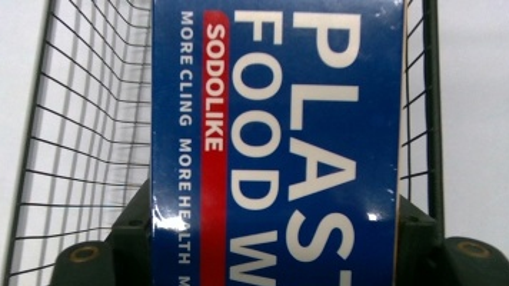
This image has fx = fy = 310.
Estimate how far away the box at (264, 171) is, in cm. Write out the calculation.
Real span ≈ 4.5 cm
Edges: (152, 171), (396, 171)
Span in the image = 396 - 152 = 244 px
Depth = focal length × real span / span in the image = 310 × 4.5 / 244 = 5.7 cm
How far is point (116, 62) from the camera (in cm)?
20.2
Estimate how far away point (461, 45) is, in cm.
17.6
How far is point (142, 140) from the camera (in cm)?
19.2
